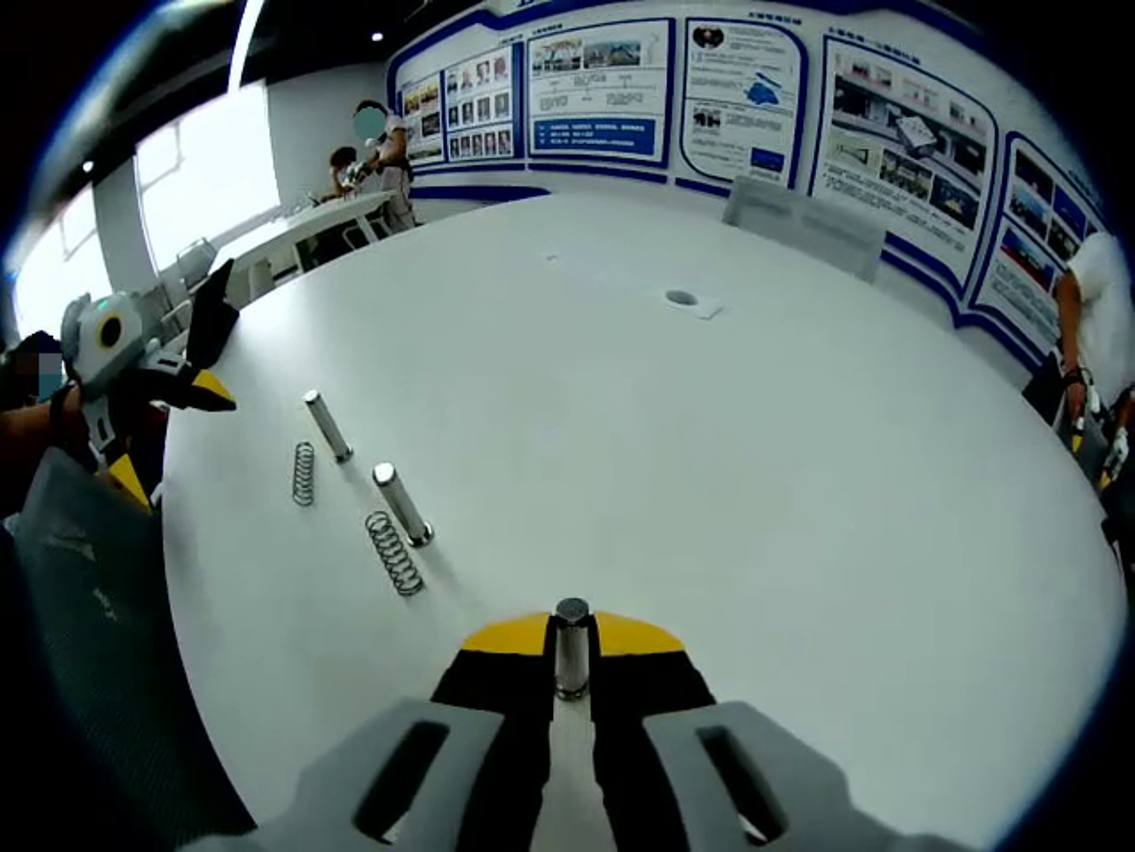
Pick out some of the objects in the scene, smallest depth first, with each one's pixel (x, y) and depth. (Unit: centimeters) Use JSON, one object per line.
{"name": "metal coil spring", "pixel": [385, 538], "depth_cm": 19.4}
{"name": "metal coil spring", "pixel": [304, 451], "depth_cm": 23.5}
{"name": "grey chair", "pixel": [841, 238], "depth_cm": 61.5}

